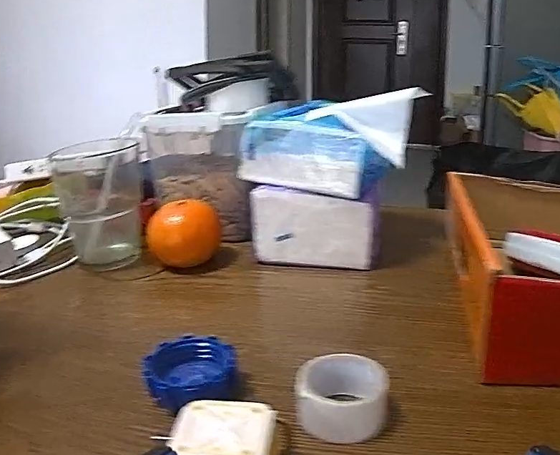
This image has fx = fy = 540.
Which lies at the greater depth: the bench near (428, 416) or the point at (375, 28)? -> the point at (375, 28)
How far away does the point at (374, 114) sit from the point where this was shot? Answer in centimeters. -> approx. 46.2 cm
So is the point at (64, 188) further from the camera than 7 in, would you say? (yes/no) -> yes
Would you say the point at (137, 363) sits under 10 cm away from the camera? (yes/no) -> no
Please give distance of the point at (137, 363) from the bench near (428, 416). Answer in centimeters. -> approx. 18.3 cm
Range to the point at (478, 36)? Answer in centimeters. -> approx. 425.9 cm
